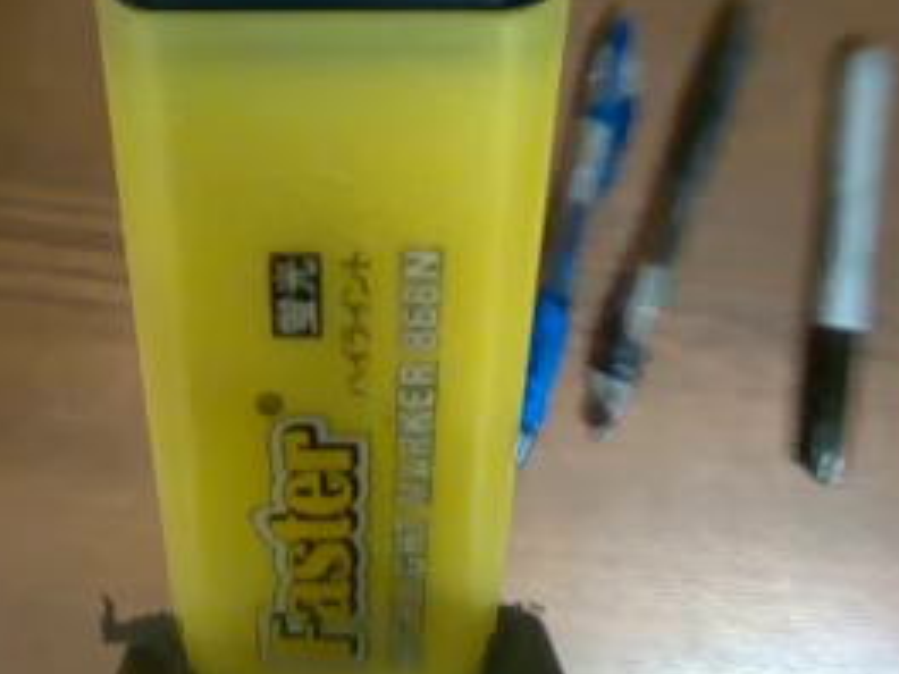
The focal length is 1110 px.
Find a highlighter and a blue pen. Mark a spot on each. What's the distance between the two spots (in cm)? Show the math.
Highlighter: pixel (328, 8), depth ≈ 6.1 cm
Blue pen: pixel (614, 73), depth ≈ 34.9 cm
Difference in the image plane ≈ 9.8 cm
Depth difference = 34.9 - 6.1 = 28.8 cm
Total distance = √(difference in the image plane² + depth difference²) = √(9.8² + 28.8²) = 30.4 cm
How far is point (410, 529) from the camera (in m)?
0.076
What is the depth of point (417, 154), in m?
0.064
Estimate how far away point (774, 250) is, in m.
0.354
